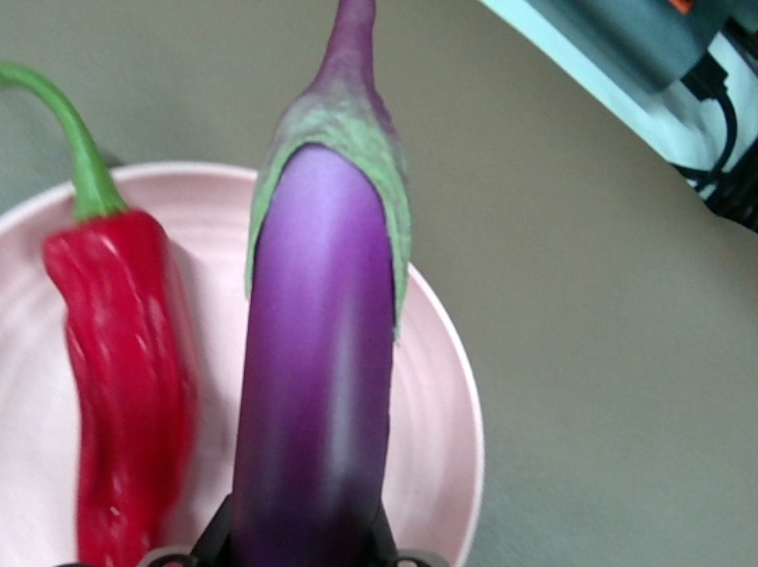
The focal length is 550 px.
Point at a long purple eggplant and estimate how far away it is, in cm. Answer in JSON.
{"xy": [329, 213], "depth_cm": 10.6}
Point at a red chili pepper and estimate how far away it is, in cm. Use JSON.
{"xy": [128, 329], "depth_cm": 16.1}
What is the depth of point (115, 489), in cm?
16.4
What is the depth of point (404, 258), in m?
0.118
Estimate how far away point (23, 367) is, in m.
0.187
